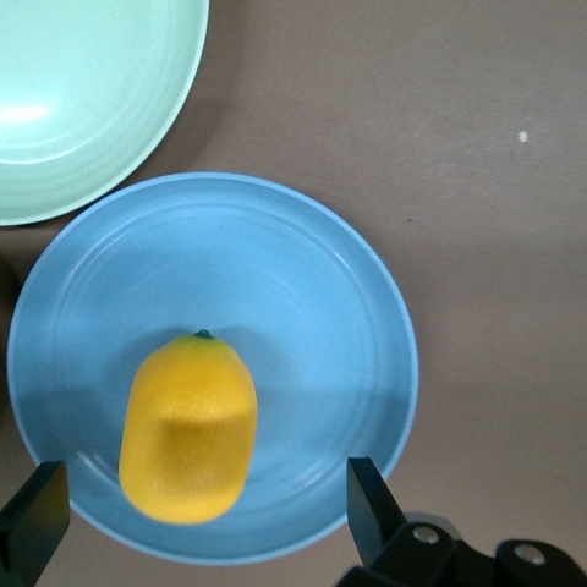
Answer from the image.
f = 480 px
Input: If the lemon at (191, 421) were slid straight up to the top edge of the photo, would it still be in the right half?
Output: no
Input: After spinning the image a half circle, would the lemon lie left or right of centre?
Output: right
